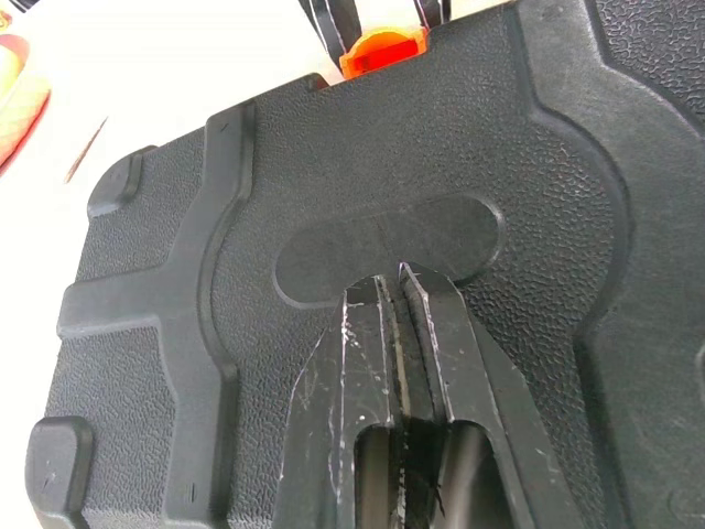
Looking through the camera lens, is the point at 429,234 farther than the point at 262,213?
No

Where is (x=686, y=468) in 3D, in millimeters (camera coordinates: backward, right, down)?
(-77, 60, 37)

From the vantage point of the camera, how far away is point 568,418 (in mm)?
88

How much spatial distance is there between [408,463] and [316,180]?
0.096m

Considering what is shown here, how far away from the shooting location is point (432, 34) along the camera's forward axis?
13.8cm

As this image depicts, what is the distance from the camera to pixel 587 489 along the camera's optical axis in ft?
0.270

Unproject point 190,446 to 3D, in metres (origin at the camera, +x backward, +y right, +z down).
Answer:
(-0.121, -0.046, 0.051)

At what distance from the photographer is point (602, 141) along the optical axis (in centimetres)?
10.6

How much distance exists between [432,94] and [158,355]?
119mm

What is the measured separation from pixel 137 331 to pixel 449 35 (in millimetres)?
141

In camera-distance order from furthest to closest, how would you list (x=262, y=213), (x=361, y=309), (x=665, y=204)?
(x=262, y=213) → (x=665, y=204) → (x=361, y=309)

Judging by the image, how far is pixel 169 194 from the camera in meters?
0.165

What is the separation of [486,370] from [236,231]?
10.4 centimetres

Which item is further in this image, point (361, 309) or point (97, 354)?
point (97, 354)

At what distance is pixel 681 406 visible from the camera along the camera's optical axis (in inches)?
3.18

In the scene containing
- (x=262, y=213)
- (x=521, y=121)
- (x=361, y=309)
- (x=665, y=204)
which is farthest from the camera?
(x=262, y=213)

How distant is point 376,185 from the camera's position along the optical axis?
12.9 cm

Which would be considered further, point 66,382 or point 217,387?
point 66,382

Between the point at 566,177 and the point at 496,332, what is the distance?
0.043 meters

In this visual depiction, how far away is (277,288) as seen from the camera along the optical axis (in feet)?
0.425

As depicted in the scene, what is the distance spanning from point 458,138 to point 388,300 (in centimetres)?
5.8

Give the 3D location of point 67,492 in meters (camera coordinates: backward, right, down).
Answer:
(-0.133, -0.089, 0.070)

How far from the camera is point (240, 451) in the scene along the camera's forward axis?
11.6cm
